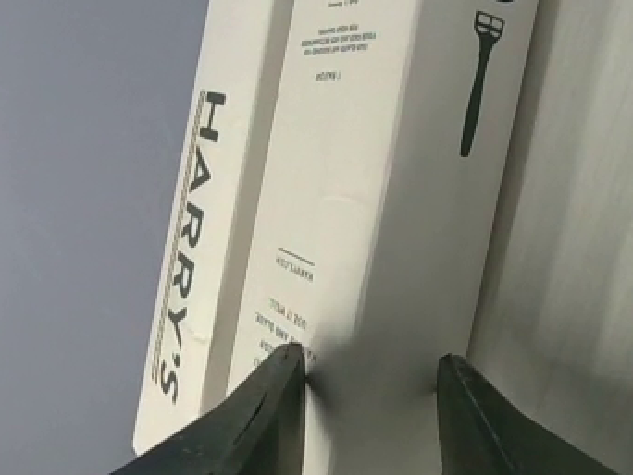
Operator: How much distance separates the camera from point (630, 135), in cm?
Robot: 13.1 cm
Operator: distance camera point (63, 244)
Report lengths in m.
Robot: 0.643 m
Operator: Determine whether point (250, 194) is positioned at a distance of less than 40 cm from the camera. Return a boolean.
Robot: true
